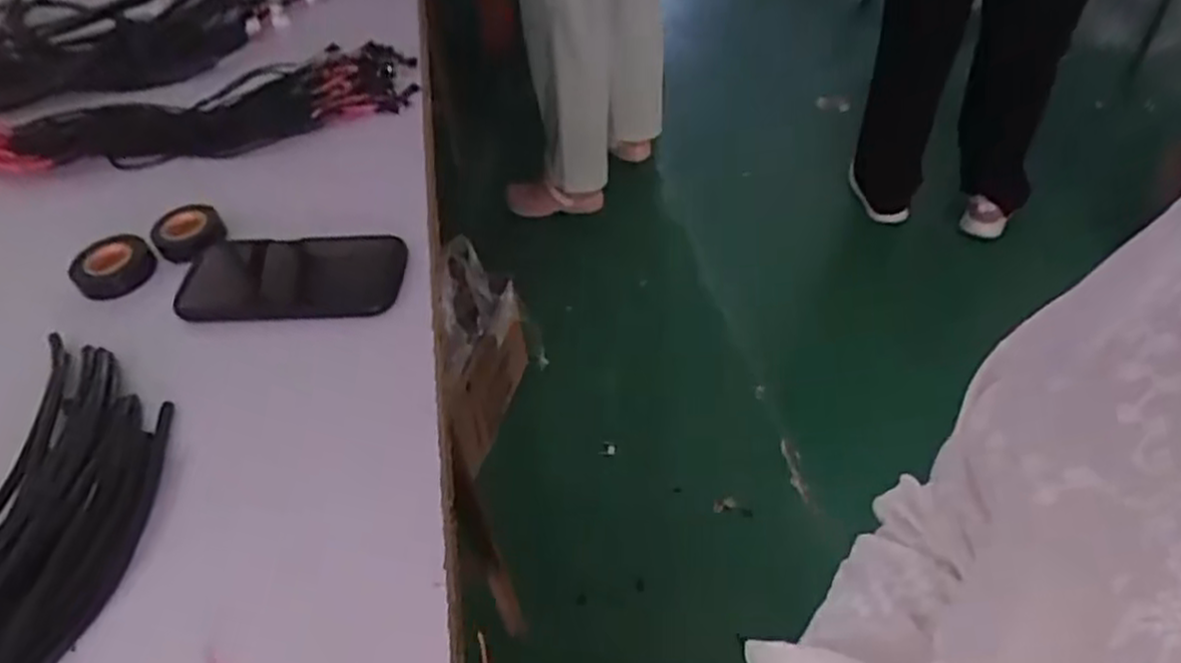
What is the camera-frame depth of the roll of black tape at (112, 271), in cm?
62.6
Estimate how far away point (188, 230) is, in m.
0.636
